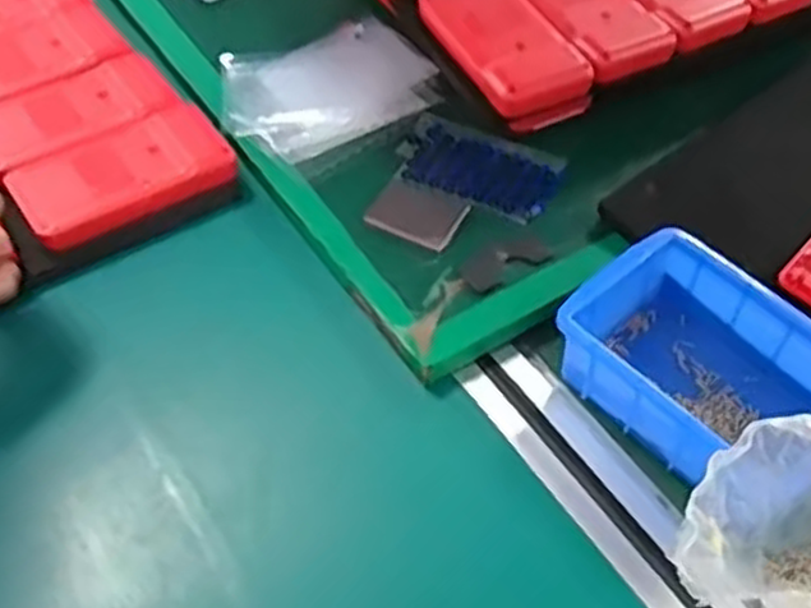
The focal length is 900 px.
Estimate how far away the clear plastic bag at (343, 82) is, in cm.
57.6
